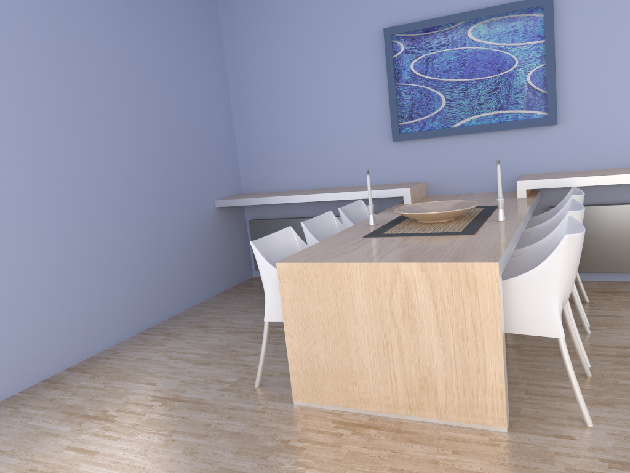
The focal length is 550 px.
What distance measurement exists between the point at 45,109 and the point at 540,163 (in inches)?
137

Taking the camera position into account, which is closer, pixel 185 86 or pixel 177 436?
pixel 177 436

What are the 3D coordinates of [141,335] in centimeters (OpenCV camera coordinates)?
(-128, 73, 403)

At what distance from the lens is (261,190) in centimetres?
526

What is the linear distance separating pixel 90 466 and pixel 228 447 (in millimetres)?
592

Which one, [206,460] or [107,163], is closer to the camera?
[206,460]

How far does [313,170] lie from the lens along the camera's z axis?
4.98 m

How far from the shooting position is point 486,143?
169 inches

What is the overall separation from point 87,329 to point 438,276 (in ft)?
8.31

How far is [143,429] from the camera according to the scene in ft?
8.54

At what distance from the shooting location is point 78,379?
3320 mm

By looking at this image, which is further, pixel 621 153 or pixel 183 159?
pixel 183 159

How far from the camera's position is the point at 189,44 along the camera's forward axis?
4.69m

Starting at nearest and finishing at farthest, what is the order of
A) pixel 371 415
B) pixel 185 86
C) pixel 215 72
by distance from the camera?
1. pixel 371 415
2. pixel 185 86
3. pixel 215 72

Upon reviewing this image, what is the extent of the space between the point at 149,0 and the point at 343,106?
5.79ft

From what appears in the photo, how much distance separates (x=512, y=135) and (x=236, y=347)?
8.52 feet

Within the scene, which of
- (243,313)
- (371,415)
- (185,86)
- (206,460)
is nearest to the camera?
(206,460)

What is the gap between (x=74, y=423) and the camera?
2.75m

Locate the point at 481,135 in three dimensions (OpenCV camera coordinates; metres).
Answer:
(1.31, -0.80, 4.29)

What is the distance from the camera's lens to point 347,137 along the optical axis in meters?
4.78

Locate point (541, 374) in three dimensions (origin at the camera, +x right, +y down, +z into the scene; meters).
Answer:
(1.13, 0.69, 2.72)

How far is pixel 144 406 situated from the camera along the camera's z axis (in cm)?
284

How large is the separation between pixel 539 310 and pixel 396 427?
786 mm
